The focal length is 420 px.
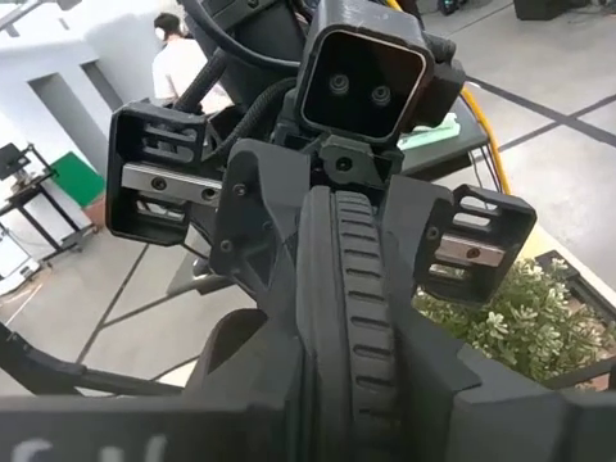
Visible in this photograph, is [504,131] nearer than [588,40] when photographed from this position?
Yes

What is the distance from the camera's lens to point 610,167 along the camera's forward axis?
6.813ft

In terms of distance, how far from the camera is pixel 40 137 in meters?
5.53

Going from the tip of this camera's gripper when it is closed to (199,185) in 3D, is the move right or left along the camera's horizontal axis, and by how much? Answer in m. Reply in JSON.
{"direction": "left", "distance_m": 0.055}

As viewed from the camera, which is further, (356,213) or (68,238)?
(68,238)

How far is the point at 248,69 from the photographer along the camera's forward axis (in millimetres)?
224

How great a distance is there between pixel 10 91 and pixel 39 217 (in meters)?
1.66

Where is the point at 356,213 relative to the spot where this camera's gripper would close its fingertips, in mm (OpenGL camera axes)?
(3, 24, -1)

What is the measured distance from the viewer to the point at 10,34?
535.1cm

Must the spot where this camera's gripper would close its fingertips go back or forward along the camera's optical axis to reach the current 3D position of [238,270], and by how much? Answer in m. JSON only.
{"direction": "forward", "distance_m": 0.058}

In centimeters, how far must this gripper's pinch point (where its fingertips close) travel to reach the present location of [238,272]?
6.9

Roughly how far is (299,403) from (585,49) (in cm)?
417.9

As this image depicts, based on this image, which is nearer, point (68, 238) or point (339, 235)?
point (339, 235)

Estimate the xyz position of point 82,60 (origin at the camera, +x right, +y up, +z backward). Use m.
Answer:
(-3.228, 2.440, -5.921)

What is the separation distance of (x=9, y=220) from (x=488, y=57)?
19.634 feet

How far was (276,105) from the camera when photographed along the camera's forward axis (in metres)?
0.22

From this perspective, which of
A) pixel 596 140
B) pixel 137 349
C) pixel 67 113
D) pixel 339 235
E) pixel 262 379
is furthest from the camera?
pixel 67 113

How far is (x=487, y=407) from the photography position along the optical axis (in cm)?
5.4

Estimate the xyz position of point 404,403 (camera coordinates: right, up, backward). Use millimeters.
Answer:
(19, -33, -80)

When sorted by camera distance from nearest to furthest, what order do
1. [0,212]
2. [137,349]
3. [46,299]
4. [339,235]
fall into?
[339,235]
[137,349]
[46,299]
[0,212]

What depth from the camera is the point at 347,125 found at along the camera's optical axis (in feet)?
0.61

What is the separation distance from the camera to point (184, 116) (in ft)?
0.58

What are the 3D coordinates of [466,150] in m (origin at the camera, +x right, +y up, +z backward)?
(0.280, 0.142, -0.739)

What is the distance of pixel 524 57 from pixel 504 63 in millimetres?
162

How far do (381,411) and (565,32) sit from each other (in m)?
4.76

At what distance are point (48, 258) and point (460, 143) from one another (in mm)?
6105

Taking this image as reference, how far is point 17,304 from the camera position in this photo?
480.5cm
